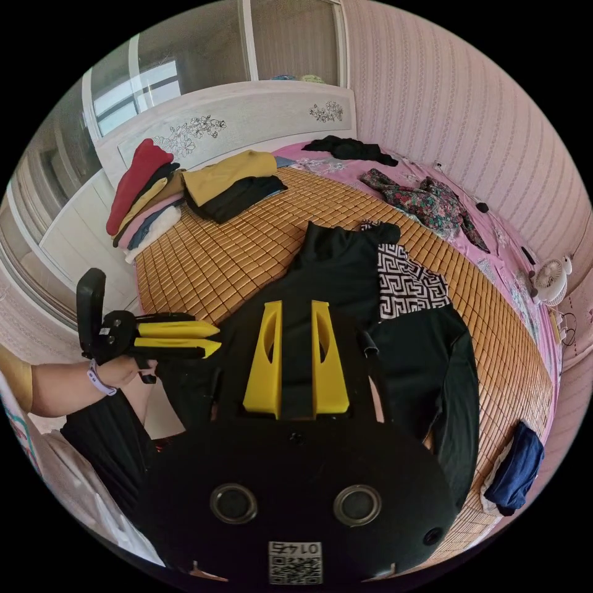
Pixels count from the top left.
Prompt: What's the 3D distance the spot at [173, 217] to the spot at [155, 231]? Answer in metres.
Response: About 0.081 meters.

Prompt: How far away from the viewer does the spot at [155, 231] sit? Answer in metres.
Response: About 0.466 meters.

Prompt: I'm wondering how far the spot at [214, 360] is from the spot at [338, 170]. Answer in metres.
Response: About 0.886 meters.

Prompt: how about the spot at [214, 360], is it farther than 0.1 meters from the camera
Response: Yes.

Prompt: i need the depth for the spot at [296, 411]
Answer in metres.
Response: About 0.229 meters.

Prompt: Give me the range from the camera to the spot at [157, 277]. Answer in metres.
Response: About 0.387 meters.

